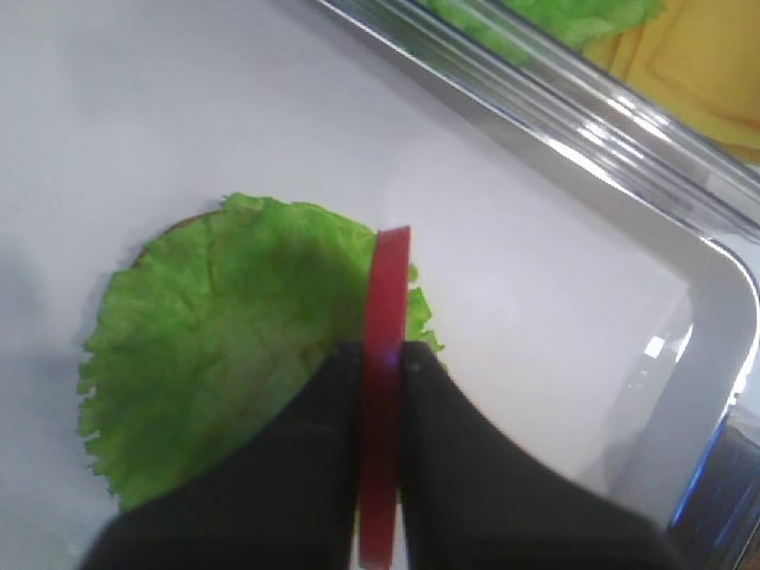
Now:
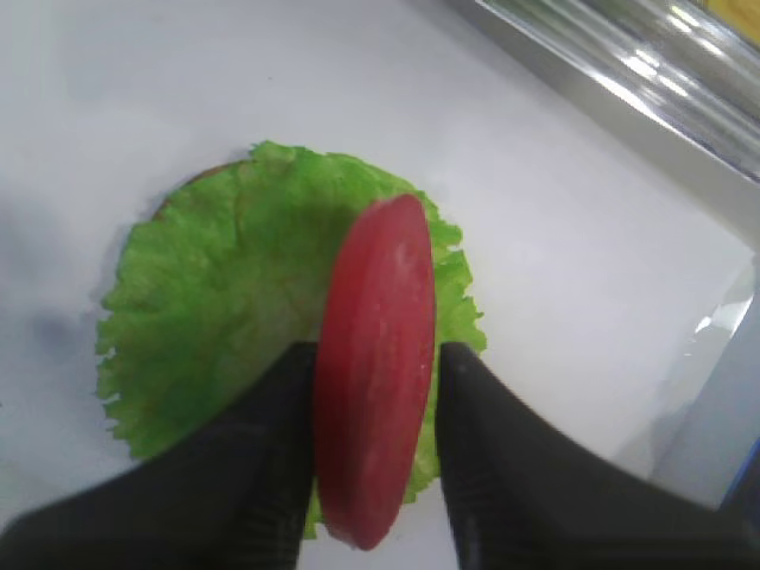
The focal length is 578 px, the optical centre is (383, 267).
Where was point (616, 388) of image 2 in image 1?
[569, 414]
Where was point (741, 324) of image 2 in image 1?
[683, 354]
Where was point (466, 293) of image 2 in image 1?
[426, 328]
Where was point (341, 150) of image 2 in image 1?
[306, 199]
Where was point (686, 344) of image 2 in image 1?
[632, 371]
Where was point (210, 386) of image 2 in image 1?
[185, 421]
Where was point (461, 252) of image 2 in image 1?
[418, 289]
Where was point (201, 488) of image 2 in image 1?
on the gripper
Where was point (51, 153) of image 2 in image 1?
[38, 209]
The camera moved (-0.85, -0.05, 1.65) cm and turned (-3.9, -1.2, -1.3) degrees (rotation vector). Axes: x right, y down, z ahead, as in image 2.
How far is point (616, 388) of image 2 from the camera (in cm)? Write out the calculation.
Match in image 1: (569, 414)
Lens distortion: small
Without the rotation = (569, 414) rotated by (3.9, 1.2, 1.3) degrees = (577, 378)
Shift in x = 577 − 616 = -39 px
Pixels from centre = 577 − 383 = 194 px
Depth = (focal length × move right − pixels from centre × move ahead) ÷ shift = (578 × (-0.85) − 194 × 1.65) ÷ (-39) = (-491.3 − 320.1) ÷ (-39) = -811.4 ÷ (-39) = 20.8 cm
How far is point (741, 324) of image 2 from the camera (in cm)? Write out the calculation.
Match in image 1: (683, 354)
Lens distortion: small
Without the rotation = (683, 354) rotated by (3.9, 1.2, 1.3) degrees = (694, 322)
Shift in x = 694 − 741 = -47 px
Pixels from centre = 694 − 383 = 311 px
Depth = (focal length × move right − pixels from centre × move ahead) ÷ shift = (578 × (-0.85) − 311 × 1.65) ÷ (-47) = (-491.3 − 513.15) ÷ (-47) = -1004.45 ÷ (-47) = 21.4 cm
